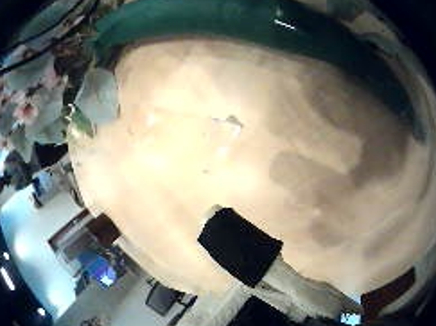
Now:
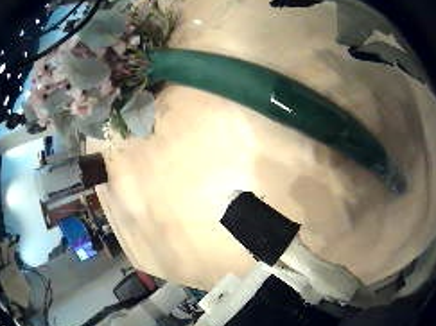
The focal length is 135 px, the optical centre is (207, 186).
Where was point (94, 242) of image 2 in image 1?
[116, 268]
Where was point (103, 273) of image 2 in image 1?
[130, 287]
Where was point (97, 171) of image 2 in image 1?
[108, 233]
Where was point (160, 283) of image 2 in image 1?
hidden
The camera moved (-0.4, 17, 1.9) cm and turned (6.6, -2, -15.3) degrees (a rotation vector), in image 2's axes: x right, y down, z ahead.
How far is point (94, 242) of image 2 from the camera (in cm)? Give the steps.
In image 1: (116, 268)
Lens distortion: too large to triangulate
Depth ≈ 103.8 cm
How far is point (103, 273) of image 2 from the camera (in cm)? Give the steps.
In image 1: (130, 287)
Lens distortion: too large to triangulate
Depth ≈ 193.2 cm
